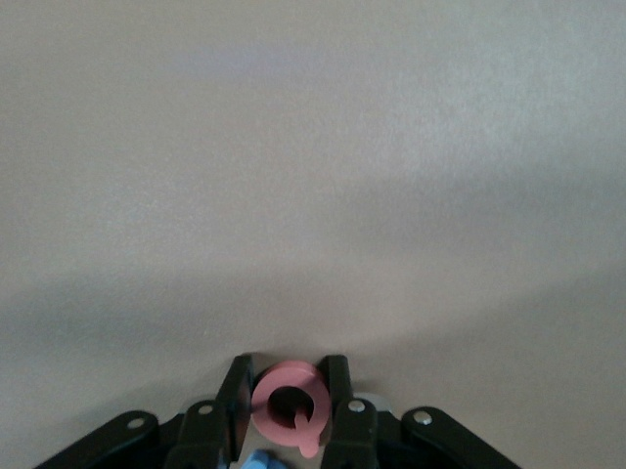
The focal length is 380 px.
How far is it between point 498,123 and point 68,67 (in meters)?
0.176

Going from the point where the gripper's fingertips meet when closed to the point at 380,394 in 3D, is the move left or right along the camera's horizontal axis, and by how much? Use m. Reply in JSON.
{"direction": "right", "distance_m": 0.038}

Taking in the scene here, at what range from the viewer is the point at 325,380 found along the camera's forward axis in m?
0.149

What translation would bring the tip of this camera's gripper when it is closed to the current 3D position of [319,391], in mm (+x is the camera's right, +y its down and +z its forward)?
(12, -2, -23)

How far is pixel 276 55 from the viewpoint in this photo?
151mm

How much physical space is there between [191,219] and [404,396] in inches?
4.55

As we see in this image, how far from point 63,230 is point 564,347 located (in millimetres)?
215

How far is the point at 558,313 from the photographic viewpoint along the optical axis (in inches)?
6.09

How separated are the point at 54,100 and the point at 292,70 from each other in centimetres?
9.9

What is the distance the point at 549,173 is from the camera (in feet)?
0.497

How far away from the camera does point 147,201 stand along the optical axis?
156 millimetres

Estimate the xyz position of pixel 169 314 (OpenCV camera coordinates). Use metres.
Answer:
(-0.061, 0.033, 0.158)

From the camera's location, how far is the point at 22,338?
0.527 ft

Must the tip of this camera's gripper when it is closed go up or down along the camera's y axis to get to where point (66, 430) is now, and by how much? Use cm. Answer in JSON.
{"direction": "down", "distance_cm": 2.5}

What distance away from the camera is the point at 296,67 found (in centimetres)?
15.1

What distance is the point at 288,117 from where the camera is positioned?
0.153 metres

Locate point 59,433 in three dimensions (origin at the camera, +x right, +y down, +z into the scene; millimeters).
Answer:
(-111, 86, 163)

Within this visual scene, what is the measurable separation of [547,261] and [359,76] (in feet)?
0.352

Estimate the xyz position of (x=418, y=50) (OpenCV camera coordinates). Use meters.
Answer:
(0.041, -0.074, 0.150)

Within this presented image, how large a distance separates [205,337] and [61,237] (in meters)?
0.074

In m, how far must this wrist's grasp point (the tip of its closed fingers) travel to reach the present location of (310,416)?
0.023

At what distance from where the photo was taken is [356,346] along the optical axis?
15.8 centimetres
